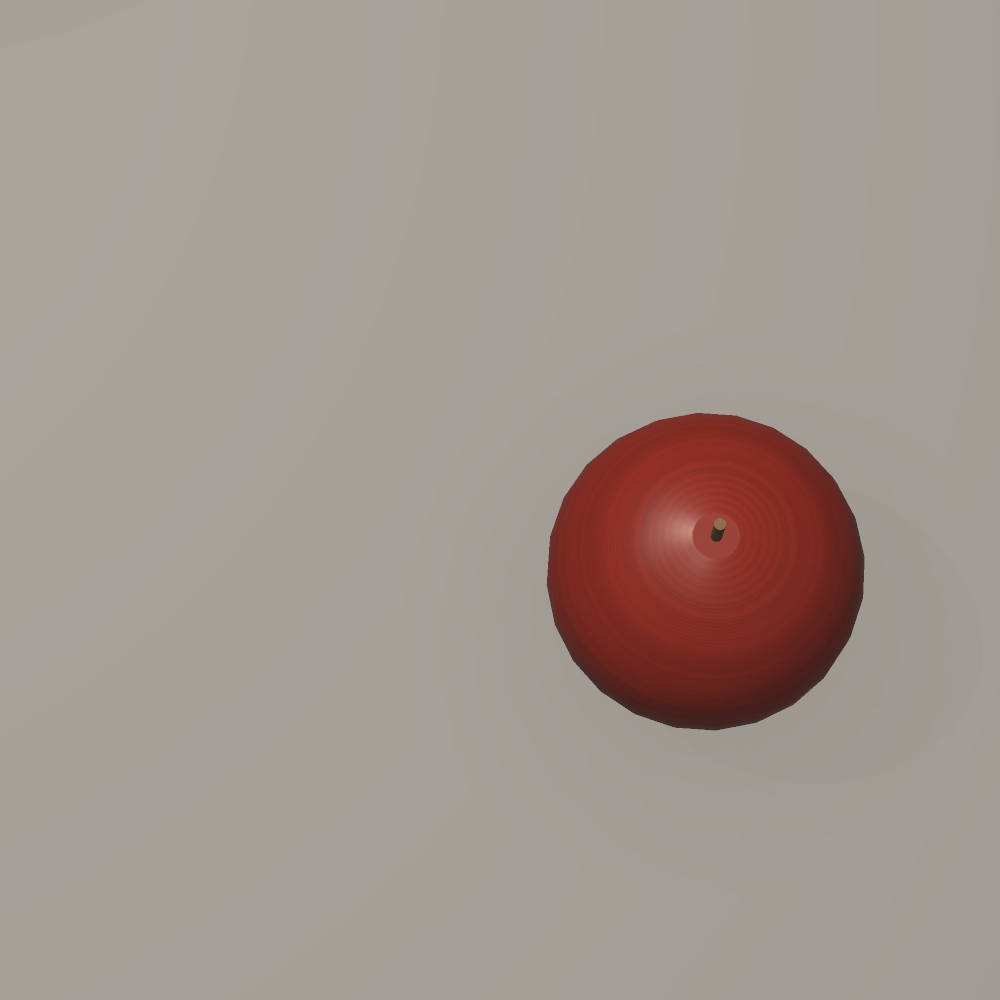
how far is it the surface at column 969, row 831 to the surface at column 586, row 607
Measure in centimetres. Don't use digits. Answer: eleven centimetres
What's the range from the camera to the surface at column 586, row 607 (centimetres)? Don't use digits. Answer: sixty-four centimetres
distance camera the surface at column 775, row 446
Measure in centimetres. Don't use digits. Answer: sixty-five centimetres
Tell me the distance from the viewpoint to the surface at column 637, row 674. Measure in centimetres. Don't use digits. Answer: sixty-four centimetres
Guess how far the surface at column 969, row 831 is from the lens. Measure in centimetres. Don't use digits. Answer: sixty-eight centimetres
How far is the surface at column 761, row 602 from where the picture was taken (centimetres)? Don't use digits. Answer: sixty-three centimetres
how far away is the surface at column 106, row 73 from the camera in this shot
Measure in centimetres. Don't use digits. Answer: seventy-three centimetres
